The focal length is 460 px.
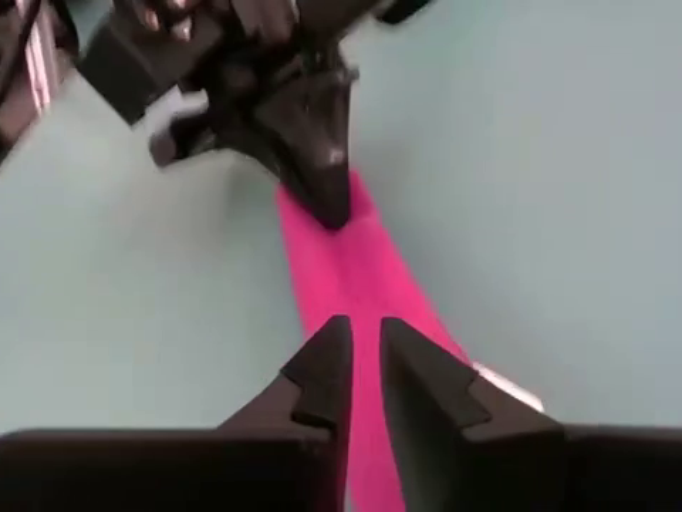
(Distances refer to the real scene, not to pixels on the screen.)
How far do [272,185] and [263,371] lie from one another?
0.483 ft

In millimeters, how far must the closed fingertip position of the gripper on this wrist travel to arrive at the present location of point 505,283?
162

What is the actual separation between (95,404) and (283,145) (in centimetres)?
18.2

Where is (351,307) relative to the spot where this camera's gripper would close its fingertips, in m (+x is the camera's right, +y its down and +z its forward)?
(0.000, 0.007, 0.126)

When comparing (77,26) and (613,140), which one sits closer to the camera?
(613,140)

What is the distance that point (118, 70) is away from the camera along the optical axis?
19.4 centimetres

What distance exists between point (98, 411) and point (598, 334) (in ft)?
0.871

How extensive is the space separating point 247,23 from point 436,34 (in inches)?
9.56

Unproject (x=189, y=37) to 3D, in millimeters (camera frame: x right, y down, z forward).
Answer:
(-67, -96, 199)

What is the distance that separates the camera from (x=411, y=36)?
1.339 feet

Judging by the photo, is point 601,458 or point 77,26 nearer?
point 601,458

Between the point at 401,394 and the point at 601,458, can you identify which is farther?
the point at 401,394

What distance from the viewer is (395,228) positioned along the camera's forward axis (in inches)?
11.34

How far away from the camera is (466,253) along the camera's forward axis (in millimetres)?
265

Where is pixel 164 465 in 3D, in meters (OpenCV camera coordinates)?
(-0.013, 0.016, 0.033)

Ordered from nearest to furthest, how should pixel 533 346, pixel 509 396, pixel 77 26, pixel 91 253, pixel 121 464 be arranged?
1. pixel 121 464
2. pixel 509 396
3. pixel 533 346
4. pixel 91 253
5. pixel 77 26

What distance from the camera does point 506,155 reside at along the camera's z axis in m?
0.301

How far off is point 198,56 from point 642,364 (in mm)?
240

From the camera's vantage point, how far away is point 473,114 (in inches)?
13.04

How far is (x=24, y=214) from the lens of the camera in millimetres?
361

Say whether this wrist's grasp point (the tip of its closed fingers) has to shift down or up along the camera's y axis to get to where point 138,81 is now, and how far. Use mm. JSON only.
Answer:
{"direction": "up", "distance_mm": 94}

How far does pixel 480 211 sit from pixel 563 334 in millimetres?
88

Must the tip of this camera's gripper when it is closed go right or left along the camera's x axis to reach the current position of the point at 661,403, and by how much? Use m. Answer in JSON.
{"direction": "right", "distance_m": 0.129}

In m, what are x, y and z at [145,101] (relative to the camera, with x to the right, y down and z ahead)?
(-0.087, -0.068, 0.199)

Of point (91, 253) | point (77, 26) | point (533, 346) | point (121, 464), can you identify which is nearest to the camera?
point (121, 464)

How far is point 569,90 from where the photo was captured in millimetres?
323

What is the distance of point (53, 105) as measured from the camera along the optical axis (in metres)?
0.453
